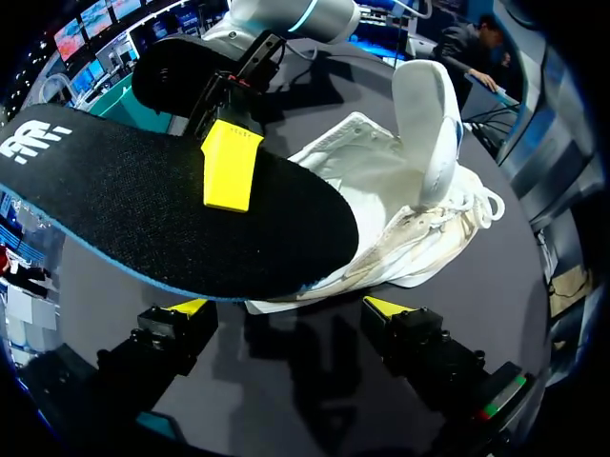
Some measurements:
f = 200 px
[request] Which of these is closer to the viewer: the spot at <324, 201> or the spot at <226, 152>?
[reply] the spot at <226, 152>
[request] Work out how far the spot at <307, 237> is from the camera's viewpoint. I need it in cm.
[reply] ~10.2 cm
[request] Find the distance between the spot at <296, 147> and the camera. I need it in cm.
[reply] ~25.6 cm
